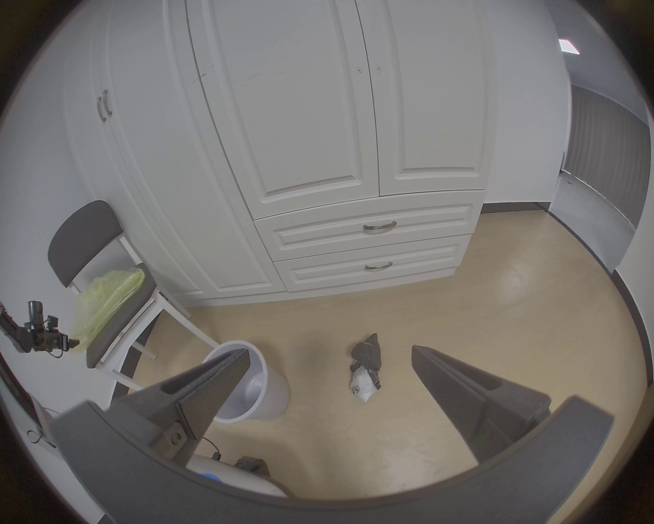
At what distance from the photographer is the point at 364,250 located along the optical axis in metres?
0.624

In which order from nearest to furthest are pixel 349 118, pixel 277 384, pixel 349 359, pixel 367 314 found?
pixel 349 118
pixel 277 384
pixel 349 359
pixel 367 314

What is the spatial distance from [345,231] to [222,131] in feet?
1.511

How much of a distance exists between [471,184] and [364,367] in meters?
0.680

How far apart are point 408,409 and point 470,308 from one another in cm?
49.2

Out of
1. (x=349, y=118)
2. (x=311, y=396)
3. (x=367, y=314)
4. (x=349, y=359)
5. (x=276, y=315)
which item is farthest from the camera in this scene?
(x=276, y=315)

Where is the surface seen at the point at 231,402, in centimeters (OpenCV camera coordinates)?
(-31.0, 45.3, 43.6)

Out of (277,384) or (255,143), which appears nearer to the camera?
(255,143)

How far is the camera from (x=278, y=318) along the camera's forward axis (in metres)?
0.772

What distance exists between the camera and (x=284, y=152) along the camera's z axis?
0.402 metres

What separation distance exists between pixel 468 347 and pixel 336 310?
55.8 cm

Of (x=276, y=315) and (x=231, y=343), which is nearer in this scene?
(x=231, y=343)

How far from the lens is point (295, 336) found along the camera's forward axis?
27.29 inches

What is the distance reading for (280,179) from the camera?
1.479 feet

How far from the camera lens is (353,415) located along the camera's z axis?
1.464ft

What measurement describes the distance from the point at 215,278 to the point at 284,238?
0.412 metres

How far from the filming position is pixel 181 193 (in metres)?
0.442

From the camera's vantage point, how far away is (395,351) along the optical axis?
1.886ft

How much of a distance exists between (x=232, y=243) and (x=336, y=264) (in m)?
0.391

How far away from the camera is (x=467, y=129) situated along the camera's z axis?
0.335 metres

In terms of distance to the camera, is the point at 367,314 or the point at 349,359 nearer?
the point at 349,359

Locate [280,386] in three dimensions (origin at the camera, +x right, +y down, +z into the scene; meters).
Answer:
(-0.142, 0.381, 0.470)

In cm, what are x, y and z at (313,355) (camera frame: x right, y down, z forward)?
(-4.8, 35.0, 62.2)
